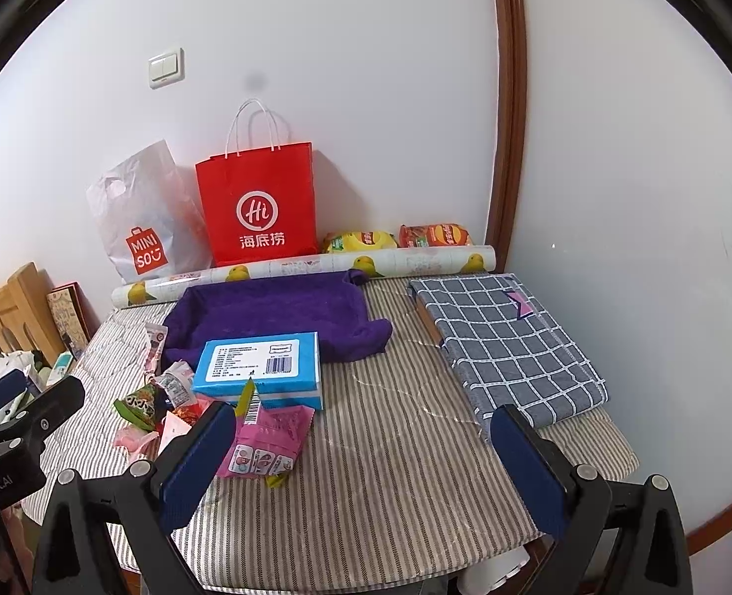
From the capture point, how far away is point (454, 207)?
2.463 feet

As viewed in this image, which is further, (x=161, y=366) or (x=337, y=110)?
(x=337, y=110)

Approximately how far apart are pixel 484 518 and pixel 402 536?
8.7 cm

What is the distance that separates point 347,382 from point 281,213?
36.0cm

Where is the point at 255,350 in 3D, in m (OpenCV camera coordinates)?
(-0.137, 0.065, 0.361)

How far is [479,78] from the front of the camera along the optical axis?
56.6cm

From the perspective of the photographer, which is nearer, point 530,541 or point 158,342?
point 530,541

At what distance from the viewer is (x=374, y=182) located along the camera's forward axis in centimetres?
69.0

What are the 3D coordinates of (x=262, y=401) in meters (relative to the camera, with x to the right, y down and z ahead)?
(-0.121, 0.121, 0.331)

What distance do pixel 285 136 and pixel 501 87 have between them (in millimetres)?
536

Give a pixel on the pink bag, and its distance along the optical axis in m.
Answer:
(268, 441), 0.256 m

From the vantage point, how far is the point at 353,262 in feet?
1.955

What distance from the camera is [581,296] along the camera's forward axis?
20.49 inches

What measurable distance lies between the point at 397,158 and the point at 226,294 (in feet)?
1.579

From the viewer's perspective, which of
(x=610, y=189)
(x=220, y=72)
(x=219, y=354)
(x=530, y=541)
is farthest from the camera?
(x=220, y=72)

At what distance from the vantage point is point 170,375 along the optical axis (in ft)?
1.122

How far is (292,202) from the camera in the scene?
1.858 feet

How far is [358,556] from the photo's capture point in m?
0.206

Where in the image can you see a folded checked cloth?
[506, 341]
